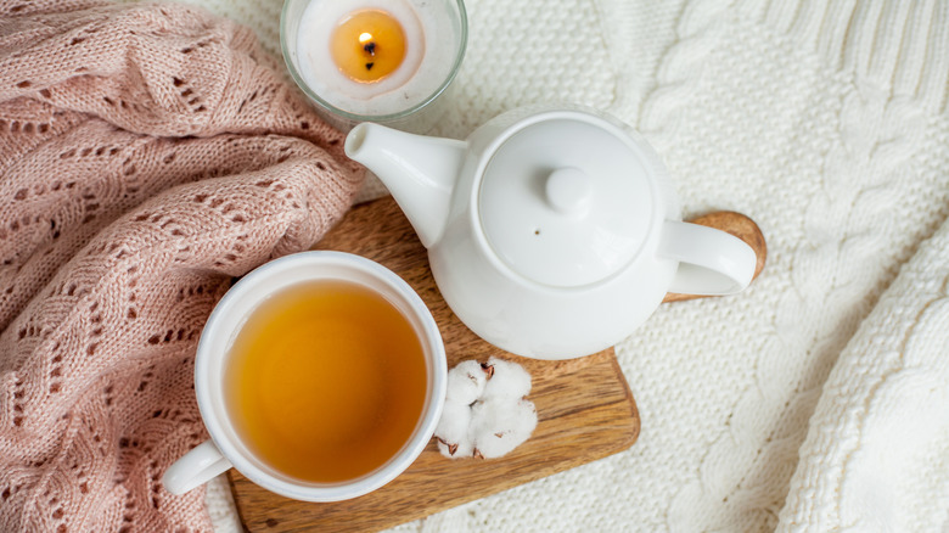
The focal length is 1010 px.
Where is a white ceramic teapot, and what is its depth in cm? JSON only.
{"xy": [550, 228], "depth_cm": 39.9}
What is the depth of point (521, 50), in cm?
53.5
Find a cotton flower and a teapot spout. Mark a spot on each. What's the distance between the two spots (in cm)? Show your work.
Cotton flower: pixel (486, 410), depth ≈ 48.0 cm
Teapot spout: pixel (411, 172), depth ≈ 42.7 cm
Difference across the image ≈ 11.3 cm
Depth difference = 48.0 − 42.7 = 5.3 cm
Straight-line distance = √(difference across the image² + depth difference²) = √(11.3² + 5.3²) = 12.5 cm
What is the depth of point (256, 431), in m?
0.455
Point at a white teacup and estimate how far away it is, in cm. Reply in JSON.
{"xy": [215, 365], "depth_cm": 44.1}
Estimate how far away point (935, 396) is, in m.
0.536
